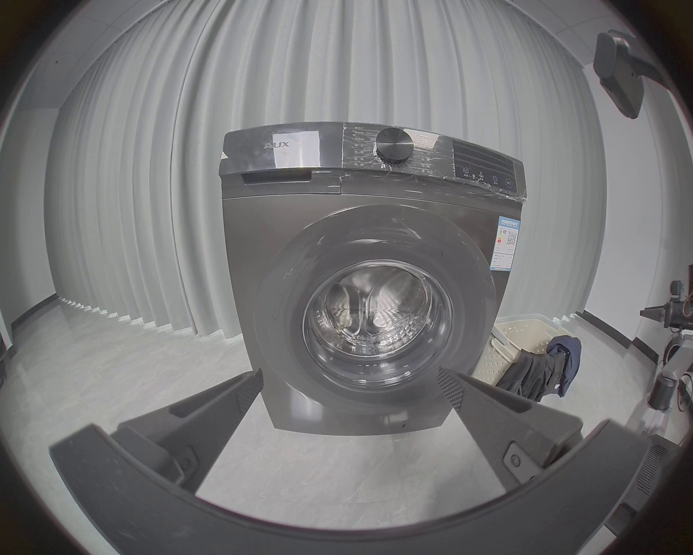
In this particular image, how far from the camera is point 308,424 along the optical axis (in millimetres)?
494

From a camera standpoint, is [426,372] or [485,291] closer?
[485,291]

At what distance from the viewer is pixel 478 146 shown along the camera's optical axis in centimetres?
25.7

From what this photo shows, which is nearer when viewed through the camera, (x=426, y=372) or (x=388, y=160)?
(x=388, y=160)

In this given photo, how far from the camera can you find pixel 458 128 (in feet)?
2.156

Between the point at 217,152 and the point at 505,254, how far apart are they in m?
1.151

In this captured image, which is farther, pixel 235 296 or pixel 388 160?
pixel 235 296

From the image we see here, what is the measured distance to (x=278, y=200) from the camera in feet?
0.943

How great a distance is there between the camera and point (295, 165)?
26.0 centimetres

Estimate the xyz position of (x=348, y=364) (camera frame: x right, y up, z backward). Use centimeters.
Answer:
(0.7, -21.9, -44.6)

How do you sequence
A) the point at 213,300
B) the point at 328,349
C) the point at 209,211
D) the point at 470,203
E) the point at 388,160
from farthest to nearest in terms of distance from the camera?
the point at 213,300 > the point at 209,211 > the point at 328,349 > the point at 470,203 > the point at 388,160

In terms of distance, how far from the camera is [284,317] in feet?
1.094

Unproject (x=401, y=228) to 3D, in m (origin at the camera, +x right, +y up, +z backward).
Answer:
(0.086, 0.075, -0.278)

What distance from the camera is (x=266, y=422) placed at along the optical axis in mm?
549

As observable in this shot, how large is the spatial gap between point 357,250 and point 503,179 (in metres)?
0.314

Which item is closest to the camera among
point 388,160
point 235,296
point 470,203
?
point 388,160

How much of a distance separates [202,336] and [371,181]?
4.101 feet

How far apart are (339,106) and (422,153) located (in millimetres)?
678

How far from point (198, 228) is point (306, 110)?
785 millimetres

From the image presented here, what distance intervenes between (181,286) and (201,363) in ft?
1.394

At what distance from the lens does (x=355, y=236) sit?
0.945 ft

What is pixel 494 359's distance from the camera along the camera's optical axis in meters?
0.548

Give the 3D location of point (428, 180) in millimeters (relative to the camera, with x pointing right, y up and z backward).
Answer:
(134, 157, -271)
